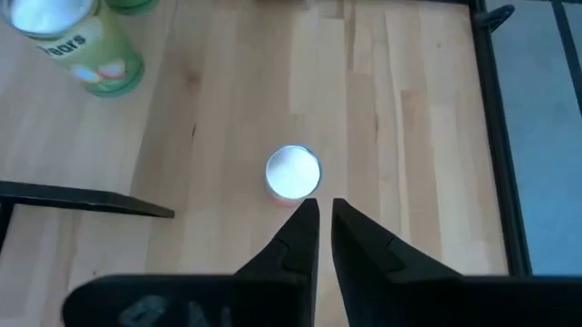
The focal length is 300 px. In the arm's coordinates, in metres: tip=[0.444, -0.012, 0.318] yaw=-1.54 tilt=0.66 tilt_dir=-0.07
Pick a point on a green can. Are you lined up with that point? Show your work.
Green can: at (89, 48)
Going straight down, the gripper lands at: (278, 242)
Gap right in the picture ≈ -0.167 m
Gap up in the picture ≈ 0.144 m
Picture right, in the arm's axes = (cos(yaw), sin(yaw)) = (cos(-1.54), sin(-1.54)) = (0.031, -1.000)
Picture up, in the arm's axes = (-sin(yaw), cos(yaw)) = (1.000, 0.031)
Move = gap right * picture right + gap up * picture up = -0.167 * (0.031, -1.000) + 0.144 * (1.000, 0.031) = (0.139, 0.171) m
New position = tip + move = (0.444, -0.012) + (0.139, 0.171) = (0.583, 0.159) m
Length of the move = sqrt(0.139^2 + 0.171^2) = 0.220 m
Lined up (within 0.02 m)? 0.220 >= 0.02, so no
